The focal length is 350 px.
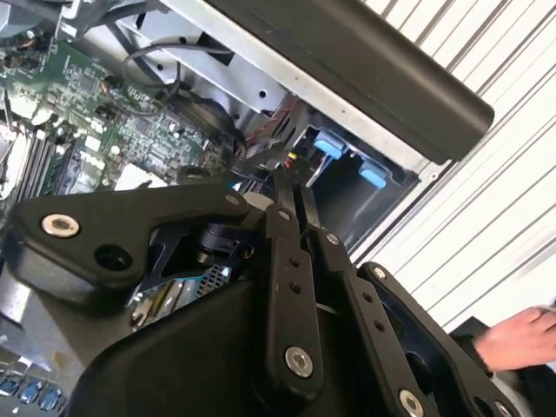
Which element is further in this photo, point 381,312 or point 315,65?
point 315,65

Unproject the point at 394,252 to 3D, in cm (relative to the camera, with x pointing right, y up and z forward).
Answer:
(14.1, -5.4, 41.0)

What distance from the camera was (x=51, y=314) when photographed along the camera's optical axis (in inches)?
2.50

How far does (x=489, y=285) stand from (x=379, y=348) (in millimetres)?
433

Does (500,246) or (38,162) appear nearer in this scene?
(38,162)

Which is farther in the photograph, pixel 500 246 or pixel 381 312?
pixel 500 246

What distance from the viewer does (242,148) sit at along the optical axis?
0.33 metres

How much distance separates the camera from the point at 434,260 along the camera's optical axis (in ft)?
1.35

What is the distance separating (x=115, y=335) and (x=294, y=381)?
1.41 inches

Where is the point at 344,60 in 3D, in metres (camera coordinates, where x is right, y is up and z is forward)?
(0.031, 0.067, 0.157)

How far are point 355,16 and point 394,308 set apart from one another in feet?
0.41

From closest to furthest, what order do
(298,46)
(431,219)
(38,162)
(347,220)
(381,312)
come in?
(381,312) < (298,46) < (347,220) < (38,162) < (431,219)

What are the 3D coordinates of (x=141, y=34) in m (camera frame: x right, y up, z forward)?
(-0.089, 0.113, 0.223)

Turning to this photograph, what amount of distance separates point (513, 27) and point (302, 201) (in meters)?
0.28

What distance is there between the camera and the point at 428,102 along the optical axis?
0.17m

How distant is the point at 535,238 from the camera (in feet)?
1.28

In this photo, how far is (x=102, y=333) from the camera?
0.07 metres

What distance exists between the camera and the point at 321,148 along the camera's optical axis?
0.19m

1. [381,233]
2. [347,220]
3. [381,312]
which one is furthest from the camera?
[347,220]

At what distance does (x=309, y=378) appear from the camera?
6.3 cm

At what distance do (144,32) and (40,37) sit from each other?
14.8 cm

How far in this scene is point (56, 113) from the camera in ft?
1.09

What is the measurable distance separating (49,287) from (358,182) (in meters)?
0.23
